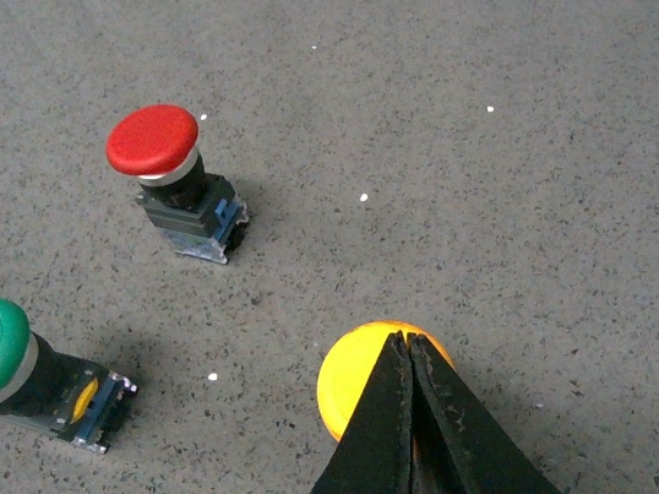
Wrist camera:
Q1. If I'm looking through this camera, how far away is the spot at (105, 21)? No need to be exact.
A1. About 41 centimetres from the camera.

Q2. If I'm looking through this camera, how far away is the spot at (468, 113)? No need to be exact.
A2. About 29 centimetres from the camera.

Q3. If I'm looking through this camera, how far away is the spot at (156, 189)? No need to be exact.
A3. About 21 centimetres from the camera.

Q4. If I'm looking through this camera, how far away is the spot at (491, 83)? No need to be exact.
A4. About 30 centimetres from the camera.

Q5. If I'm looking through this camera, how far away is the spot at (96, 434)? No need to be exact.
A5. About 20 centimetres from the camera.

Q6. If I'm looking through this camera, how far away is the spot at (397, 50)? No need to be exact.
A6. About 34 centimetres from the camera.

